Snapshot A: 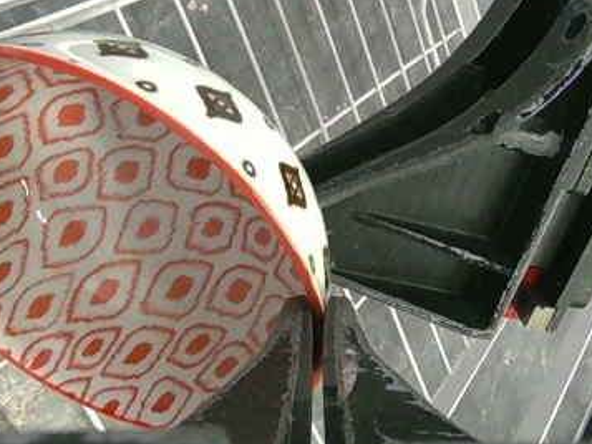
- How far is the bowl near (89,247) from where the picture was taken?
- around 18.2 centimetres
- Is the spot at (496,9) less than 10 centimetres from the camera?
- no
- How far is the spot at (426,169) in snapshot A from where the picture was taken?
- around 18.1 centimetres
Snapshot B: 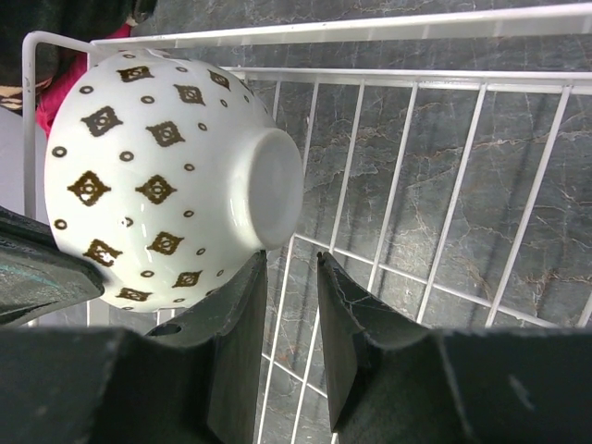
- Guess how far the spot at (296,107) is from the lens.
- around 24.5 centimetres
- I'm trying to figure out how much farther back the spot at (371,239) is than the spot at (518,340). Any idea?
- around 18.9 centimetres
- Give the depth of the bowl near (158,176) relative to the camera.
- around 11.4 centimetres
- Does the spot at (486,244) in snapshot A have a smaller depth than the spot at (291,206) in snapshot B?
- no
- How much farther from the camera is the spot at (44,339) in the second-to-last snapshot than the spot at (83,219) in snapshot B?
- 6.8 centimetres
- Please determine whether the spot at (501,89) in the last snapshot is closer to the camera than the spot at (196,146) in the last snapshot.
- no
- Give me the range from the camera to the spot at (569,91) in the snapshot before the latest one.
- around 17.0 centimetres
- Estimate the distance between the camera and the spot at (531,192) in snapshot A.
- around 18.3 centimetres
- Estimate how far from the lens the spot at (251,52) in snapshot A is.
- around 33.6 centimetres
